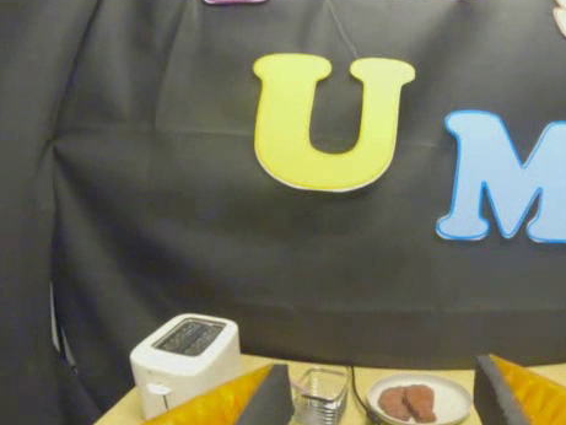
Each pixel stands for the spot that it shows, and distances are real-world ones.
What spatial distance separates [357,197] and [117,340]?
0.778m

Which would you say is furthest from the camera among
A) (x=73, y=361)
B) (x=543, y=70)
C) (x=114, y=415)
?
(x=73, y=361)

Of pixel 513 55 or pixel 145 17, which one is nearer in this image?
pixel 513 55

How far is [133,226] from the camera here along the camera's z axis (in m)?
0.908

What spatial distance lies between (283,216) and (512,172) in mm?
533

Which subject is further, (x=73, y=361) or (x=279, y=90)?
(x=73, y=361)

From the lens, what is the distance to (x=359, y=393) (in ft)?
2.439

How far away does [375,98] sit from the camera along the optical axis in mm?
802

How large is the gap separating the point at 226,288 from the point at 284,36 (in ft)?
2.223

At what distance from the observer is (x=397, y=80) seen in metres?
0.790

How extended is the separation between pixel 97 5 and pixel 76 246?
0.716 metres

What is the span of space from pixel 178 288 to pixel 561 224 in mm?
935

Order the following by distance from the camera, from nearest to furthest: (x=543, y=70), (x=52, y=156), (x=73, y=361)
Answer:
(x=543, y=70) → (x=52, y=156) → (x=73, y=361)

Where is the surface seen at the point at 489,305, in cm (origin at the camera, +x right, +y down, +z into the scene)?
(46.9, 25.6, 80.2)

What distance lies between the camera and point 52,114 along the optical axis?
2.672 feet

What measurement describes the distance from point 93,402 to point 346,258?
3.089 feet

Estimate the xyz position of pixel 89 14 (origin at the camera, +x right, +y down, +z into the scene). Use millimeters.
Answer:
(-558, -570, 831)

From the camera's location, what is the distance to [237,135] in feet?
2.807

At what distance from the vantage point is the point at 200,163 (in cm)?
87.2

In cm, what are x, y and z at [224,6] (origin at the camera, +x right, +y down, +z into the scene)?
(-17.6, -56.9, 85.0)

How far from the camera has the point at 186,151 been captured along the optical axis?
2.867 ft

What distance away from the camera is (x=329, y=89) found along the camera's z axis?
2.720 ft
